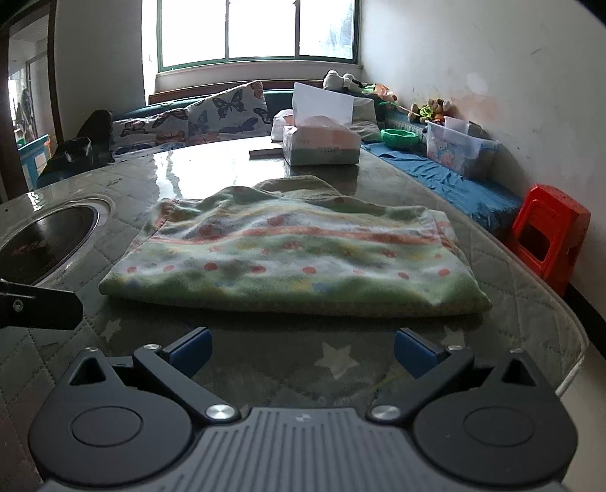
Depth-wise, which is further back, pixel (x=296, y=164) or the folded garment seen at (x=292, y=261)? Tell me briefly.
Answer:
It would be pixel (x=296, y=164).
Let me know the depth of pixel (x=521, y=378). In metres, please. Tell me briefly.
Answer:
Maybe 0.061 meters.
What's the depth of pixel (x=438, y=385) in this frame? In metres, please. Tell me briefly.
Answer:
0.064 meters, roughly.
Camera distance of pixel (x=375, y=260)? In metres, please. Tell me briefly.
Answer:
It's about 0.209 meters away.
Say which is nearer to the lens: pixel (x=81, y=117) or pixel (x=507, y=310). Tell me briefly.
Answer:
It looks like pixel (x=507, y=310) is nearer.
